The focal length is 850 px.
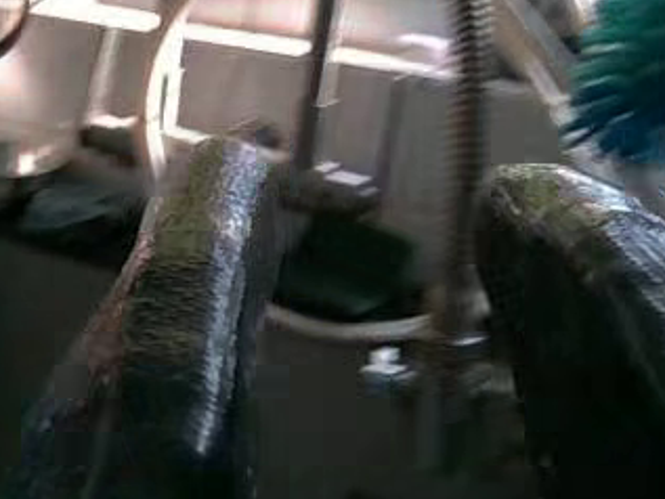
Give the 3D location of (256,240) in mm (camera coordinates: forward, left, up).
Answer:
(84, 7, 1)

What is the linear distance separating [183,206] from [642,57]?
24.9cm

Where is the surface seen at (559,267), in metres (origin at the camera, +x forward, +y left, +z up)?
(0.080, -0.021, -0.001)

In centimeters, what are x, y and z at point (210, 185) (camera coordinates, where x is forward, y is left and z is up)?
(8.6, 1.3, 0.7)

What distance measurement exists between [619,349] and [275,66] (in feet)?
1.38

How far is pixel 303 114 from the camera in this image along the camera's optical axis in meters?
0.45

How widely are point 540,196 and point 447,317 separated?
8.90 inches

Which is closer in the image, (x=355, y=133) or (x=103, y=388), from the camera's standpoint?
(x=103, y=388)

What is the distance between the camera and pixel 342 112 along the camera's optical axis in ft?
1.50

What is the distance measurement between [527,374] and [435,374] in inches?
9.07

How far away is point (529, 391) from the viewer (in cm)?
8.8

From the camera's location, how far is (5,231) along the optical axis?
49.9 centimetres

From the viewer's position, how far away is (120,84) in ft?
1.62

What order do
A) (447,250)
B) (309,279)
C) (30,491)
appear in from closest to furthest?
(30,491), (447,250), (309,279)

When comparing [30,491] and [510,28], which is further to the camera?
[510,28]

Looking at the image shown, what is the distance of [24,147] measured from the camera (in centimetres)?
53.2

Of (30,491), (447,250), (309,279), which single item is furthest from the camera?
(309,279)

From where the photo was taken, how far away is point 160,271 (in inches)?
2.75

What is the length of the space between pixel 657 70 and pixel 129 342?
268 millimetres

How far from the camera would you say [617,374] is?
0.223ft

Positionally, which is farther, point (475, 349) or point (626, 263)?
point (475, 349)

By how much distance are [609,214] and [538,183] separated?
0.01m

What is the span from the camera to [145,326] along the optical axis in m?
0.06
